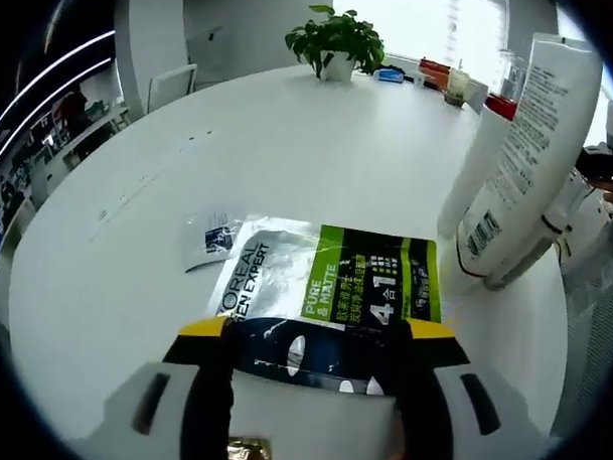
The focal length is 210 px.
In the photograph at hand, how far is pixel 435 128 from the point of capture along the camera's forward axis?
358mm

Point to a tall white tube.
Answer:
[530,158]

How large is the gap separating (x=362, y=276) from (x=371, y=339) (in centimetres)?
4.5

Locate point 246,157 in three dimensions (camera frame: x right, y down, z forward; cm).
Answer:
(-7.9, -9.3, 25.6)

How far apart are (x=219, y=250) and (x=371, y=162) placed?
198mm

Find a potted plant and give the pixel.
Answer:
[336, 40]

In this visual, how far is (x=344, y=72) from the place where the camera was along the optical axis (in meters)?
0.638

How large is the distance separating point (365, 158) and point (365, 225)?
11.7 centimetres

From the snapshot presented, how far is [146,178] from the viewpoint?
0.243 meters

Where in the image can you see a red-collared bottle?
(502, 107)

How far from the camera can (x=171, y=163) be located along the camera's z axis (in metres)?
0.263

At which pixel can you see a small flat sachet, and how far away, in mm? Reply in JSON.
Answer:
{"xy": [211, 236], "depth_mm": 170}

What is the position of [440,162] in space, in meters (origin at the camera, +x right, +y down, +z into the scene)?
(0.196, -0.099, 0.256)

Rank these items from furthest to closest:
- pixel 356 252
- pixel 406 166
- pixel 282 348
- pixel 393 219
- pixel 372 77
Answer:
pixel 372 77 > pixel 406 166 > pixel 393 219 > pixel 356 252 > pixel 282 348

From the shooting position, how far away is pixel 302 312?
12.5cm

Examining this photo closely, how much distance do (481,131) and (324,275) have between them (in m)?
0.151

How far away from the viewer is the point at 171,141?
12.79 inches

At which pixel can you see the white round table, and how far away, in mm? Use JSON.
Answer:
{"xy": [240, 158], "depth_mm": 254}

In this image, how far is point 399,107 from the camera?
17.56 inches

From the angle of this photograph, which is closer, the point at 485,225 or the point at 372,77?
the point at 485,225

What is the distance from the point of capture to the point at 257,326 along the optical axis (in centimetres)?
11.9

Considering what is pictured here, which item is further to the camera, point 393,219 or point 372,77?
point 372,77
